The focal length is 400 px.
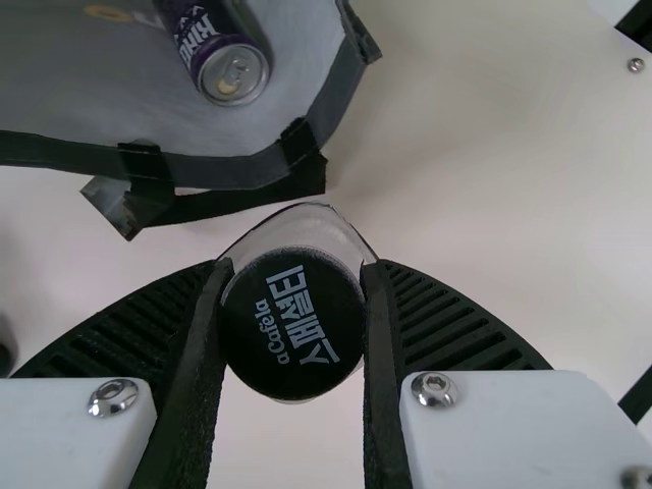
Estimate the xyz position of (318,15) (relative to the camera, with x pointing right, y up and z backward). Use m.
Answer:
(-0.005, 0.146, -0.254)

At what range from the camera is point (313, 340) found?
10.0cm

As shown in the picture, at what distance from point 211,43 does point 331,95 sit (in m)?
0.101

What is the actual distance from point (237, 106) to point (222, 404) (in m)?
0.239

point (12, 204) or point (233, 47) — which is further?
point (12, 204)

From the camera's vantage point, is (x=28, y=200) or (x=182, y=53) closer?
(x=182, y=53)

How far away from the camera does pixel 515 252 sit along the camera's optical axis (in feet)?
1.077

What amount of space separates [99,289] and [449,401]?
0.353 metres

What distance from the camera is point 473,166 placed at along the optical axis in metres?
0.341

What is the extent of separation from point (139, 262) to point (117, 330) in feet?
0.939

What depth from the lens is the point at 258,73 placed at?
0.308 m

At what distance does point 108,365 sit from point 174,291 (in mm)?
26

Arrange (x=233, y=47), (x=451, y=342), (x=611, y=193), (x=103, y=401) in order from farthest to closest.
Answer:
(x=611, y=193) > (x=233, y=47) > (x=451, y=342) > (x=103, y=401)

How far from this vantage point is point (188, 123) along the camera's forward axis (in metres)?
0.300

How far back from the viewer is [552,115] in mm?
345

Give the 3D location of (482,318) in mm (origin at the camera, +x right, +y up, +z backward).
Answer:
(34, -16, -86)

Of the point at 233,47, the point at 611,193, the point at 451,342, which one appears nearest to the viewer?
the point at 451,342

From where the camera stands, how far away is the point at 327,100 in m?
0.264

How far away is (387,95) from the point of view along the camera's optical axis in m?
0.356

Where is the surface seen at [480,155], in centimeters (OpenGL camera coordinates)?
(13.2, 7.6, -34.3)

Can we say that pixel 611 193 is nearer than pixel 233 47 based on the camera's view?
No

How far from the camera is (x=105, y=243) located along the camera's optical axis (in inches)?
13.72

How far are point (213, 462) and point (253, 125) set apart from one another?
0.870 feet
